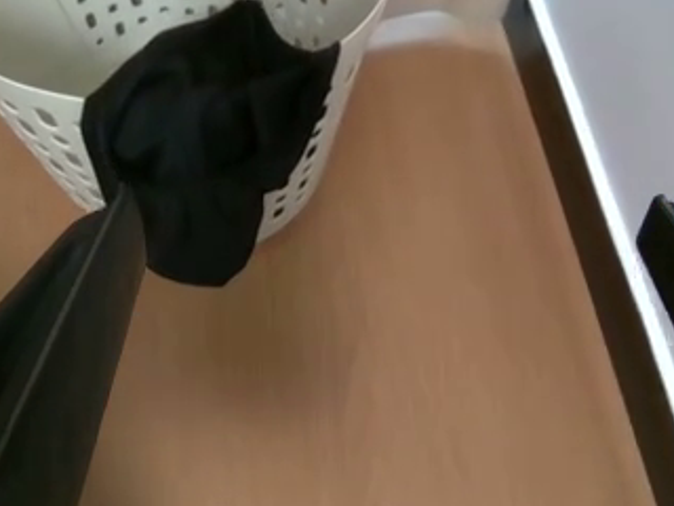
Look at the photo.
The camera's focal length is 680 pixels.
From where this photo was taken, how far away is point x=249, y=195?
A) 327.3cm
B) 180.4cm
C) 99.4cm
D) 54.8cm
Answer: D
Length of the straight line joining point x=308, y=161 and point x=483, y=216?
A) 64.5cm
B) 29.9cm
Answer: B
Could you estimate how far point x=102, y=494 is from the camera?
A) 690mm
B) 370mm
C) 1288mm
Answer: A
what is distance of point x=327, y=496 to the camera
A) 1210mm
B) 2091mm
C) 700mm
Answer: C
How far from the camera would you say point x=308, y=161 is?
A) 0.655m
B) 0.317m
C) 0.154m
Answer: A
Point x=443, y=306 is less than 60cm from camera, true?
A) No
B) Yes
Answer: A
